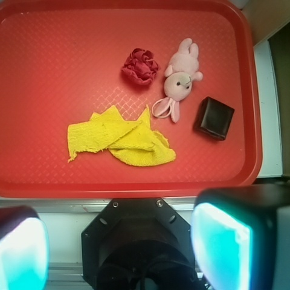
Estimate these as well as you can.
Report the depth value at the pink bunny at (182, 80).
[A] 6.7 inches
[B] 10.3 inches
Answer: [B]
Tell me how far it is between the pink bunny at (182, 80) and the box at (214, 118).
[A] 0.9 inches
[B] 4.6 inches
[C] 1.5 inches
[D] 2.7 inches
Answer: [D]
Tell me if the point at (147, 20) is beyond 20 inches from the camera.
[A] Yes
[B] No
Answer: [B]
